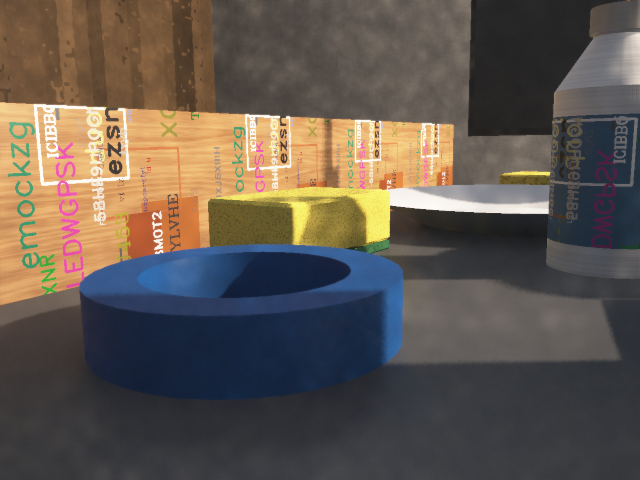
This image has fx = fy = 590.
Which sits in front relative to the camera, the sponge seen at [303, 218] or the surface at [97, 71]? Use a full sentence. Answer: In the comparison between the sponge seen at [303, 218] and the surface at [97, 71], the closer to the camera is the sponge seen at [303, 218].
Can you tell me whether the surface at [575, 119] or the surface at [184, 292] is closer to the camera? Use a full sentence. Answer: Out of the surface at [575, 119] and the surface at [184, 292], closest to the camera is the surface at [184, 292].
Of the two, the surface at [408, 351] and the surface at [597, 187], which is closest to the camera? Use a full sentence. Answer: Looking at the surface at [408, 351] and the surface at [597, 187], what sits nearer the lens is the surface at [408, 351].
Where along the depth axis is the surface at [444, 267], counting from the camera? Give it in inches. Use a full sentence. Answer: Seen from the camera, the surface at [444, 267] lies at a depth of 12.9 inches.
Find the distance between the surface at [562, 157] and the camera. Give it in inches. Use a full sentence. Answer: The camera sees the surface at [562, 157] at a depth of 12.2 inches.
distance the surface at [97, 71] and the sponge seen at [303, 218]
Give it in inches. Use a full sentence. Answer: distance from the surface at [97, 71] to the sponge seen at [303, 218] is roughly 128.5 inches
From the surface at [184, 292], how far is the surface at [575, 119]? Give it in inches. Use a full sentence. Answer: The actual distance between the surface at [184, 292] and the surface at [575, 119] is close to 8.3 inches.
